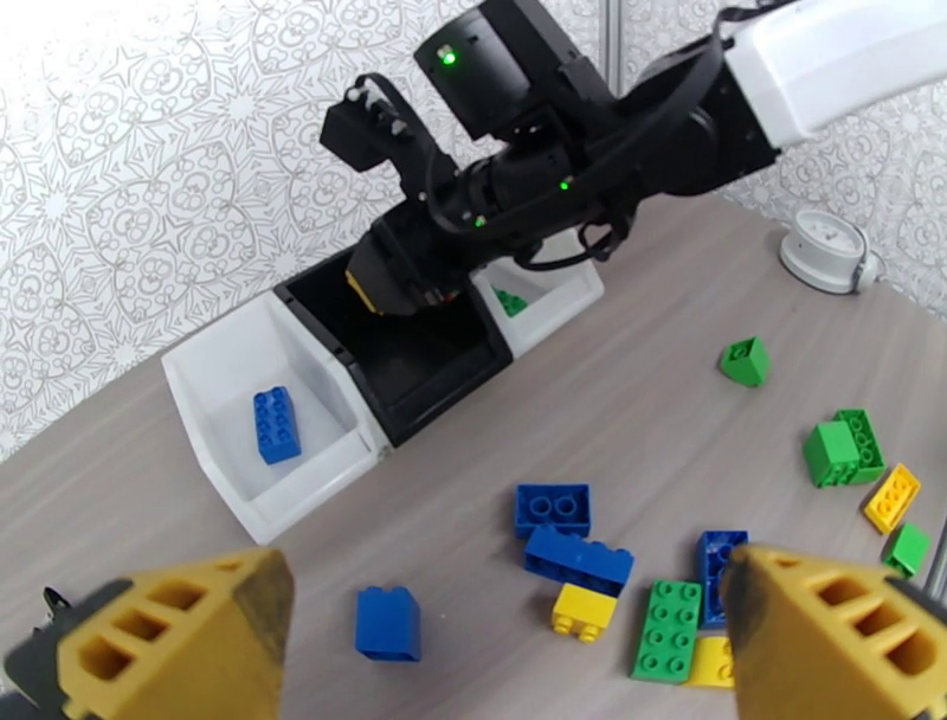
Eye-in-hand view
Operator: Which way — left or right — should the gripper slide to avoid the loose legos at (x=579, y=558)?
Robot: Left.
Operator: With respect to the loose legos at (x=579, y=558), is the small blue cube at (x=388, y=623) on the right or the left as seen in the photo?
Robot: Left.
